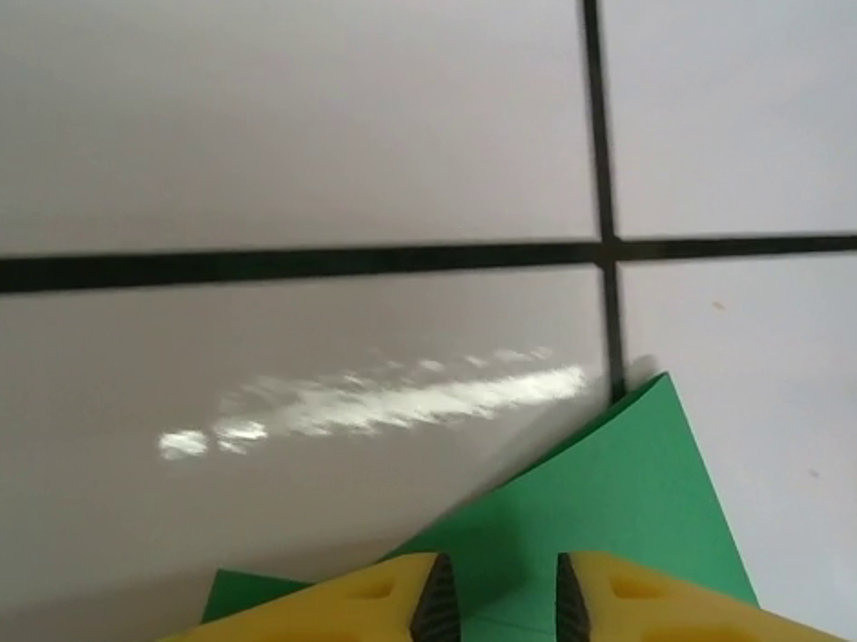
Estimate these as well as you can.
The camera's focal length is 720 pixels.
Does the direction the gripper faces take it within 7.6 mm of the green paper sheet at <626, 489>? No
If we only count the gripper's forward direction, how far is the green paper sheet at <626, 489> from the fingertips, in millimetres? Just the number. 17
